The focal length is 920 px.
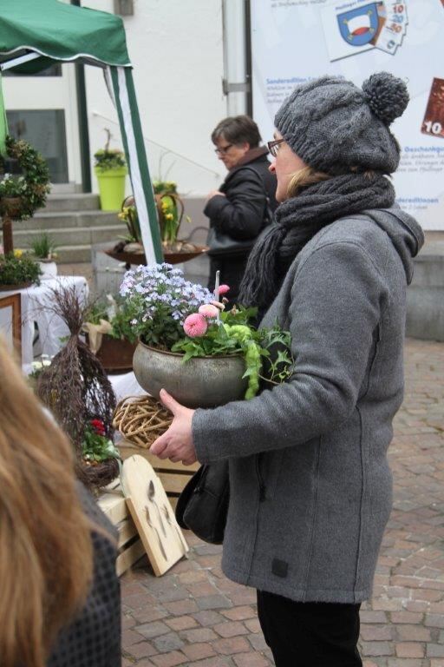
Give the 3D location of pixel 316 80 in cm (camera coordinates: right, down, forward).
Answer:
(21, -57, 207)

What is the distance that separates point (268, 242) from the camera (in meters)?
2.15

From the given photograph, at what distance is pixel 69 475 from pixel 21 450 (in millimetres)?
72

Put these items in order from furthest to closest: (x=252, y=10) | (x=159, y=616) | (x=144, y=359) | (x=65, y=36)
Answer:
(x=252, y=10)
(x=65, y=36)
(x=159, y=616)
(x=144, y=359)

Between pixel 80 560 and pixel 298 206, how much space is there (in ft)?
3.70

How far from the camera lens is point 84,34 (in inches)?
216

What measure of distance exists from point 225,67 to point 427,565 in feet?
14.2

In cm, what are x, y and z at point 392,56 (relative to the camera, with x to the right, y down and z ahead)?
(143, -232, 770)

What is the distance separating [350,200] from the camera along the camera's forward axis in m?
1.94

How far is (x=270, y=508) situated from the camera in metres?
2.00

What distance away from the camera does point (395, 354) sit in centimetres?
201

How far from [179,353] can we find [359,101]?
2.22 feet

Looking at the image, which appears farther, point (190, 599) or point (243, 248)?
point (243, 248)

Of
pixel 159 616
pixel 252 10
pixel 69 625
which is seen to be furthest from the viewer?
pixel 252 10

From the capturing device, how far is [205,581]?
12.6ft

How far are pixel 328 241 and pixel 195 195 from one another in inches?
414

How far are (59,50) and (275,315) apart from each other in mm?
3858

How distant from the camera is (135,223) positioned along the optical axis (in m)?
5.96

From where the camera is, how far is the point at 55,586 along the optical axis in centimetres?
105

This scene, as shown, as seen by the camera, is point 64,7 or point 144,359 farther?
point 64,7

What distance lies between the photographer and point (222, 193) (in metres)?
5.64

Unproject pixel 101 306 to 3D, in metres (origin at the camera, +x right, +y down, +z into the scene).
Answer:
(-0.67, -0.15, 5.13)

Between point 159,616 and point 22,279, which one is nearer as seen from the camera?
point 159,616
